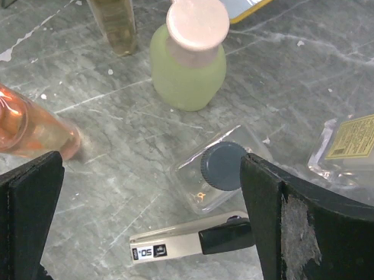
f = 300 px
- required lateral move for the yellow label at (x=363, y=143): Right.
- the yellow label at (x=363, y=143) z-depth: 29.2 centimetres.
